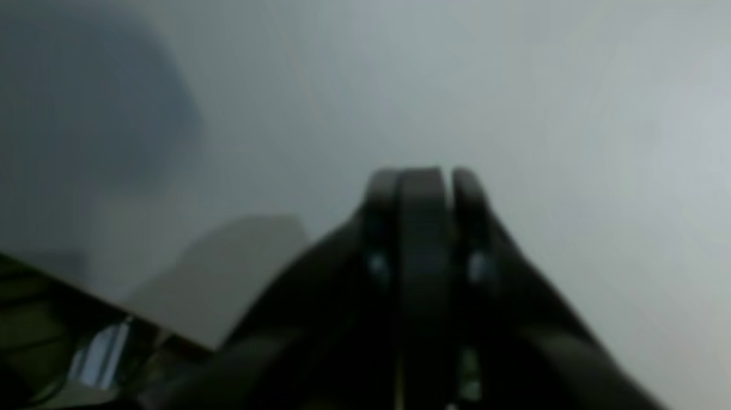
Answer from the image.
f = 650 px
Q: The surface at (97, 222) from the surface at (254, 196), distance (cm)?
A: 4.7 centimetres or so.
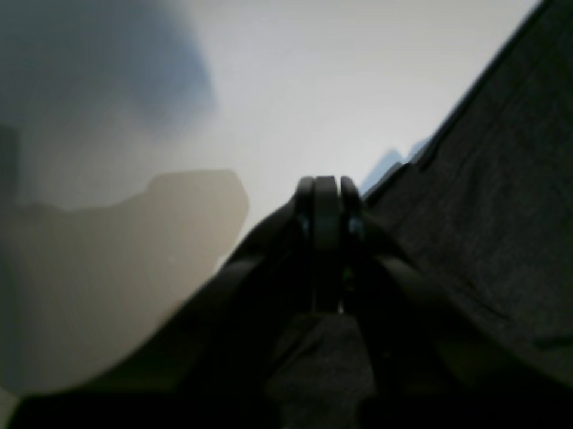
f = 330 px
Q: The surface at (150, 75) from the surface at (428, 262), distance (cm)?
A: 17.9 centimetres or so.
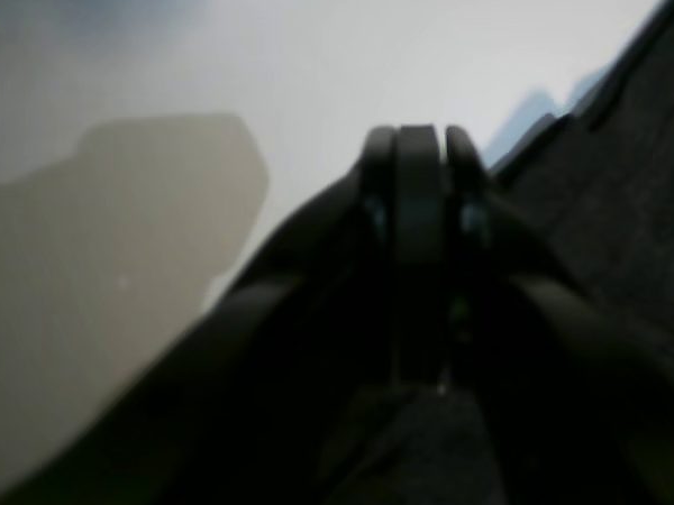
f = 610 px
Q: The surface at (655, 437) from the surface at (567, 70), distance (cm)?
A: 15.1 centimetres or so.
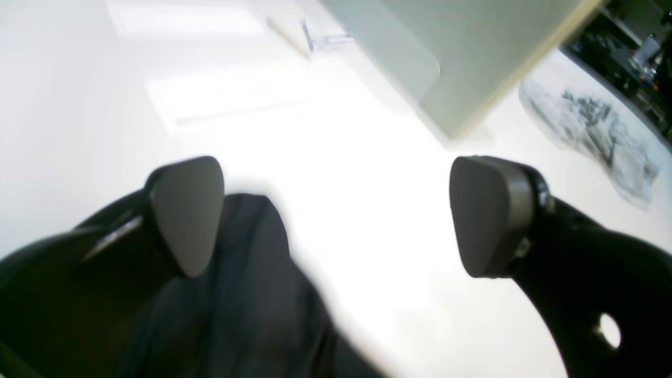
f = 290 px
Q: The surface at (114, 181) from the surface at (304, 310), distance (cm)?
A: 20.8 centimetres or so.
